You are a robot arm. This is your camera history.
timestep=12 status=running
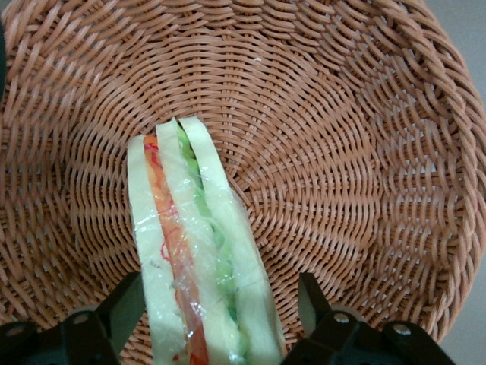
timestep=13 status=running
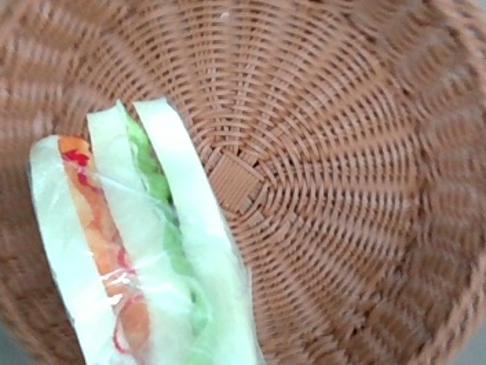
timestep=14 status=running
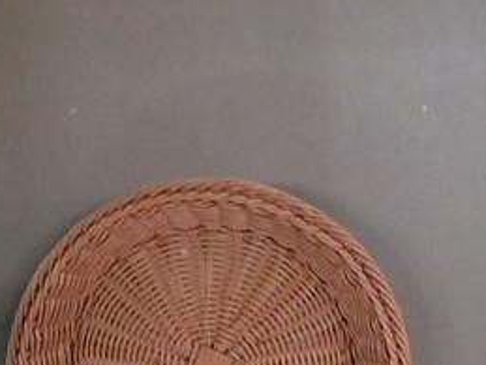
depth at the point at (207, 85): 22 inches
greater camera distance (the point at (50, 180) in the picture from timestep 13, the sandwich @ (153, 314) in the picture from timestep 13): The point at (50, 180) in the picture from timestep 13
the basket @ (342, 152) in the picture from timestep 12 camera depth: 8 inches
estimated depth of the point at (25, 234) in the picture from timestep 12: 7 inches
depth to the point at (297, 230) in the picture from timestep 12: 8 inches
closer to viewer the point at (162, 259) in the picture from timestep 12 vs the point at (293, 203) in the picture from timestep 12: The point at (162, 259) in the picture from timestep 12
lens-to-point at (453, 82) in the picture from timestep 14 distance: 22 inches
